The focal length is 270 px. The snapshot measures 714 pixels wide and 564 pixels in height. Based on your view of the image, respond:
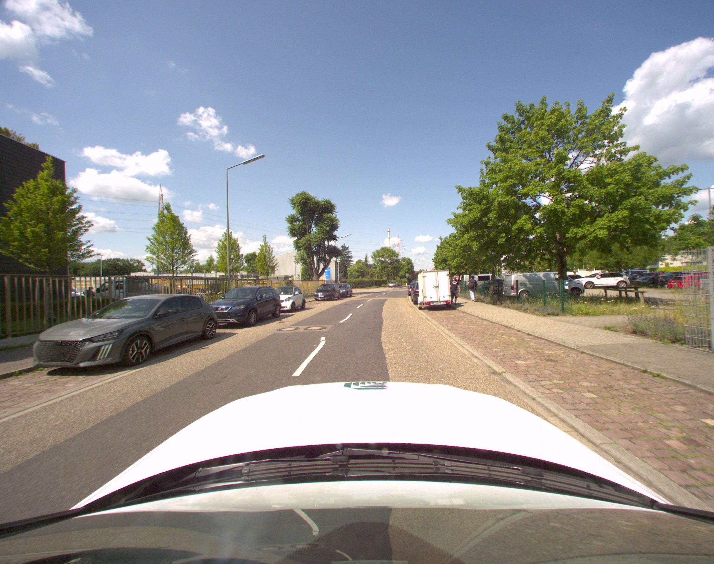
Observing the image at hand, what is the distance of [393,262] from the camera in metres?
79.1

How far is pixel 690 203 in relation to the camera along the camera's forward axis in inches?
452

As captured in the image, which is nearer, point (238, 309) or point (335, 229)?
point (238, 309)

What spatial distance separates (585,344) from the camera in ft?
18.6

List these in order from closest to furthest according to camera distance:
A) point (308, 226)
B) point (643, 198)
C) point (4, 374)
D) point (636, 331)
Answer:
point (4, 374)
point (636, 331)
point (643, 198)
point (308, 226)

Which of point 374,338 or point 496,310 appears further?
point 496,310

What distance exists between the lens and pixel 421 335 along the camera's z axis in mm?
7717

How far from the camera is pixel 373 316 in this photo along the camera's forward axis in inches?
475

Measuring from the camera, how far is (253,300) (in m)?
11.1

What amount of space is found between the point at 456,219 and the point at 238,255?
1467cm

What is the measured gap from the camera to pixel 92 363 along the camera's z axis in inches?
199

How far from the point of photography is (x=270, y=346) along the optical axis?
6827 mm

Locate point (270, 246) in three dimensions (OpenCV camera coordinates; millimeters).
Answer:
(-8538, -3139, 24789)

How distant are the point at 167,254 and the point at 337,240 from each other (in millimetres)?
29183

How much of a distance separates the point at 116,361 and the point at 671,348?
1081 cm

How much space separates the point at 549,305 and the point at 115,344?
14964 mm

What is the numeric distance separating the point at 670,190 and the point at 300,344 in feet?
46.8

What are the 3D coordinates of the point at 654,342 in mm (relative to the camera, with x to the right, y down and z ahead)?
(6042, 1274, 5527)

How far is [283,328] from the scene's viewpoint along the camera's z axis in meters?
9.40

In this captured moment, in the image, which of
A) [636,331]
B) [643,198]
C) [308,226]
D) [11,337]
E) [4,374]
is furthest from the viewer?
[308,226]

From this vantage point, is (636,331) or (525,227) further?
(525,227)

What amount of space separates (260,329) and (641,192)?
49.8ft

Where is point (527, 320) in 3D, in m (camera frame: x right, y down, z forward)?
(5.64, 1.33, 9.10)
